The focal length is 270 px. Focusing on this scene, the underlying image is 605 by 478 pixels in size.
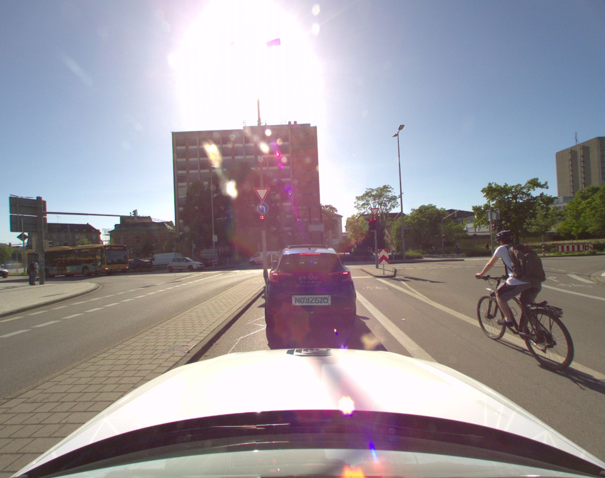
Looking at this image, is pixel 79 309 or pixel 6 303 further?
pixel 6 303

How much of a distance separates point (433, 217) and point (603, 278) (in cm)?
3339

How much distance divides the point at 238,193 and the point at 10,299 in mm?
41369

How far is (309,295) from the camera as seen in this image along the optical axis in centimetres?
496

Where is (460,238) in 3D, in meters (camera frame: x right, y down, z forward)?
(27.27, -0.08, 46.15)

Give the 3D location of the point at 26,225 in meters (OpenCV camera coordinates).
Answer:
(-19.26, -0.93, 19.06)

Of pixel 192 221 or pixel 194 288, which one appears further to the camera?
pixel 192 221

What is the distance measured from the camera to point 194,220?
165 ft

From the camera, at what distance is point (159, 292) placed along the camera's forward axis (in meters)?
11.0

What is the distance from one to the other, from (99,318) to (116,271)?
24156 millimetres

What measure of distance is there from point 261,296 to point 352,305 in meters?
4.37

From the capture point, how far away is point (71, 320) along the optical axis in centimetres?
661

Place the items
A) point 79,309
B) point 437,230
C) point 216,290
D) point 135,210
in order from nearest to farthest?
point 79,309, point 216,290, point 135,210, point 437,230

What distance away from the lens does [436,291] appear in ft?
29.1

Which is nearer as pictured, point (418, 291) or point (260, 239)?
point (418, 291)

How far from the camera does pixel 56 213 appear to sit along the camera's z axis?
20.4 meters

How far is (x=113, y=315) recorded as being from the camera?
6.88m

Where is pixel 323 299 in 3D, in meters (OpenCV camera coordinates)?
(0.39, 1.10, 4.93)

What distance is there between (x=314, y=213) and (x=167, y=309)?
242ft

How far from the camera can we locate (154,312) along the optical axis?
6.99 meters

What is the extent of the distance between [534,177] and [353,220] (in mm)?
42040

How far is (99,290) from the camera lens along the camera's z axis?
13885 millimetres

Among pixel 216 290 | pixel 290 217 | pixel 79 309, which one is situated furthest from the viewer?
pixel 290 217
